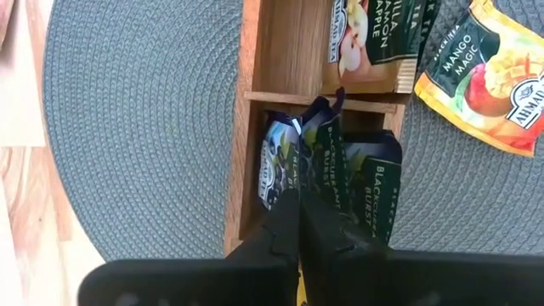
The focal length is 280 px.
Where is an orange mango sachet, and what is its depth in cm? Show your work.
Pixel: (480, 69)
Endpoints: (465, 132), (530, 30)
Span in pixels = sqrt((530 - 465)^2 + (132 - 30)^2) = 121 px
Physical span: about 6.4 cm
Depth = focal length * physical span / span in pixels = 280 * 6.4 / 121 = 14.8 cm
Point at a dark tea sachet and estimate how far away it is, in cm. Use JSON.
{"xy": [321, 145], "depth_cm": 11.9}
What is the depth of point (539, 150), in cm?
15.8
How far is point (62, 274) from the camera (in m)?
0.228
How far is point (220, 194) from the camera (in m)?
0.194
